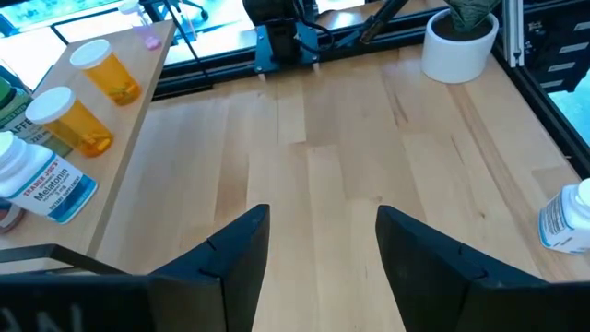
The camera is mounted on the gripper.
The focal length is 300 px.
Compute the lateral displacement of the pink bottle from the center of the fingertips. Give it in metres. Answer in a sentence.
Measured left/right from the fingertips, the pink bottle sits 0.219 m left.

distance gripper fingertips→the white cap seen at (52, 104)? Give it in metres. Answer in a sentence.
The white cap seen at (52, 104) lies roughly 0.308 m from the fingertips.

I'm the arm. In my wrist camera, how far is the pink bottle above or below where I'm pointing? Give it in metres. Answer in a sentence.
The TCP, moving up or down in the tool frame to center on the pink bottle, needs to go 0.080 m up.

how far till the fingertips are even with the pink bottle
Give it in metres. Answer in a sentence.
Along where the gripper points, the separation between its tips and the pink bottle is 0.369 m.

